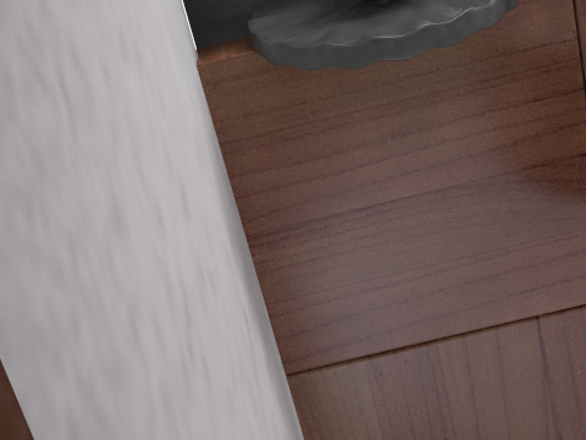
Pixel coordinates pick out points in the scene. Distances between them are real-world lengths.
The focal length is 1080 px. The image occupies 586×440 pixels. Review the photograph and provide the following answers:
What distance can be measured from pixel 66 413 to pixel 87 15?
220mm

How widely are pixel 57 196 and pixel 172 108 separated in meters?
0.33

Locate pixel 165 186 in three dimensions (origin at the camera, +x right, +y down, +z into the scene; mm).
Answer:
(-70, -19, 592)

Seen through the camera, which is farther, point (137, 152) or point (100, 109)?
point (137, 152)

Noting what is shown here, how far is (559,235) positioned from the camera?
0.97m

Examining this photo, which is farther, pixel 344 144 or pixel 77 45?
pixel 344 144

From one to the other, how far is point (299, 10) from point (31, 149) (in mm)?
541

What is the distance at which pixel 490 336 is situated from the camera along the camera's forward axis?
102 cm

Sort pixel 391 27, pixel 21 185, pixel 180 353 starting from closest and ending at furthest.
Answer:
pixel 21 185
pixel 180 353
pixel 391 27

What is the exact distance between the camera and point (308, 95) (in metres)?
0.89

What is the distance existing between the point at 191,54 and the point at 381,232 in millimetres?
237

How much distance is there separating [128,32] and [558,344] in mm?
597

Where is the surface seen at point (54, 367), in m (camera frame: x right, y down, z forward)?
(-0.07, 0.04, 0.32)

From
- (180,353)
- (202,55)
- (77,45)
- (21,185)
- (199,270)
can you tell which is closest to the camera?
(21,185)

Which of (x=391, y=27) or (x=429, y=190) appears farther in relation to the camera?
(x=429, y=190)

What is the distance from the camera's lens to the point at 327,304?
39.0 inches

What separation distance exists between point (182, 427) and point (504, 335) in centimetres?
58

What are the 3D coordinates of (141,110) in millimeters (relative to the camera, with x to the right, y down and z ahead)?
(-80, -58, 569)

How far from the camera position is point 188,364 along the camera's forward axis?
54cm

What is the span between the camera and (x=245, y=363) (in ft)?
2.49

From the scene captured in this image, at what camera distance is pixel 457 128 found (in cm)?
92

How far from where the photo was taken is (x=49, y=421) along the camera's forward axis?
308 millimetres

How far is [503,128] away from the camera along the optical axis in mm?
920
